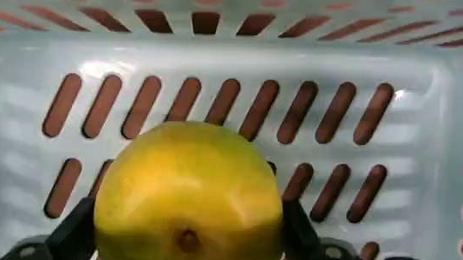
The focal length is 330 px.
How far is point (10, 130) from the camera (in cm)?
18.3
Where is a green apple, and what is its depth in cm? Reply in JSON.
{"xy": [189, 205], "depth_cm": 11.4}
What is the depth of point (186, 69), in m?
0.184
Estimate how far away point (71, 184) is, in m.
0.188
